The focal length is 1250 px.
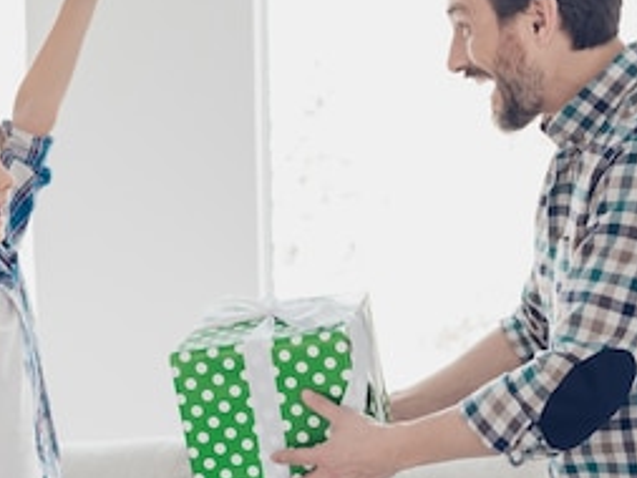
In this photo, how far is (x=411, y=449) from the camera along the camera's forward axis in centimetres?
147

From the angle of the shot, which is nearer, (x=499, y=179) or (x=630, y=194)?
(x=630, y=194)

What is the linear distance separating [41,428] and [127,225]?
2106 millimetres

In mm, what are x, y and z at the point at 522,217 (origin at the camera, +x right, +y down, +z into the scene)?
(636, -64, 4000)

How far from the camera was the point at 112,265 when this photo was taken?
3.80 meters

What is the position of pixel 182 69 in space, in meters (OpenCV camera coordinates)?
(-0.41, -0.51, 3.76)

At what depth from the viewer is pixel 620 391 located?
133 centimetres

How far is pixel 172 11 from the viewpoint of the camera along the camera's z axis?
3742 millimetres

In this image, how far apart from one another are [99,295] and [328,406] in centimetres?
239

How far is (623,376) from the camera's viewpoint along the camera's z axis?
1.33 metres

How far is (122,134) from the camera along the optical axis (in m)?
3.77

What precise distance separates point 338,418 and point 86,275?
241 cm

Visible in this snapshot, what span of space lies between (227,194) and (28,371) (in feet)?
6.91

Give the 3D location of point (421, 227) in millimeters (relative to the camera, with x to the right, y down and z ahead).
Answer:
(325, -34, 4020)

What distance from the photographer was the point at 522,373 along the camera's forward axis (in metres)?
1.39

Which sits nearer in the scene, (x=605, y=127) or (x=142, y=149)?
(x=605, y=127)

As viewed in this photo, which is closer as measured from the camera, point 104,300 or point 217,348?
point 217,348

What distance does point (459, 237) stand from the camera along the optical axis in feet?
13.2

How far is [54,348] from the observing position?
3.84m

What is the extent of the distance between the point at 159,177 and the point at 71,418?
2.64 ft

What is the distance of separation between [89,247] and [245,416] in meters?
2.33
